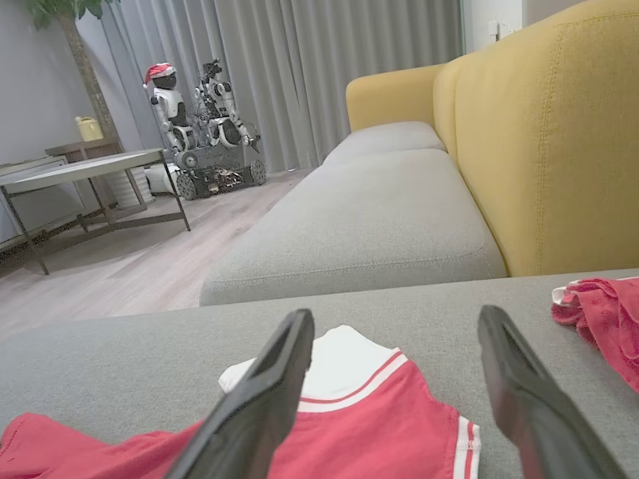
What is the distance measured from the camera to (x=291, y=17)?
367.8 cm

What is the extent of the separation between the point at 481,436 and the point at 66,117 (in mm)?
3784

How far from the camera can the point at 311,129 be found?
3951 mm

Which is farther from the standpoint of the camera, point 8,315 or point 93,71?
point 93,71

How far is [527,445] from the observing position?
0.067m

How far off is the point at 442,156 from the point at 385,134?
941 millimetres

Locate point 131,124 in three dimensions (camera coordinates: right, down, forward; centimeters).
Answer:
(-164.1, -101.0, 408.5)

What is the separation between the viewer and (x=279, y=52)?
3774 millimetres

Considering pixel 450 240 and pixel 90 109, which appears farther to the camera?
pixel 90 109

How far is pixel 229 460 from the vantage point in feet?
0.221

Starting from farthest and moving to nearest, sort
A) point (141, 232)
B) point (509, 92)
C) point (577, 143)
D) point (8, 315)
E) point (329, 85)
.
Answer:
point (329, 85) → point (141, 232) → point (8, 315) → point (509, 92) → point (577, 143)

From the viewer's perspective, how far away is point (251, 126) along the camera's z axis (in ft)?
12.497

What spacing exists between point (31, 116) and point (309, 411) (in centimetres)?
349.4

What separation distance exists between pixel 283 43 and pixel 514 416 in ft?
13.305

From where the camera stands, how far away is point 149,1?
3.822 m

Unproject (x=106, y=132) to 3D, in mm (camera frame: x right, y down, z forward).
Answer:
(-1551, -779, 3419)

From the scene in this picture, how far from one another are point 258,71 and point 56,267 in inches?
92.60

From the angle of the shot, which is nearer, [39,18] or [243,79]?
[39,18]

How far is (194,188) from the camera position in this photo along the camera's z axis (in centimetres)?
351.3

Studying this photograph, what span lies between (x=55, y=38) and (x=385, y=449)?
13.121 ft

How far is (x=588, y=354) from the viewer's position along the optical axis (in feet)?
0.970

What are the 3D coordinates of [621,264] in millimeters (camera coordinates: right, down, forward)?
(446, 33, 541)

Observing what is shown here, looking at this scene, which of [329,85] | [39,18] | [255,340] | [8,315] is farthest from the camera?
[329,85]
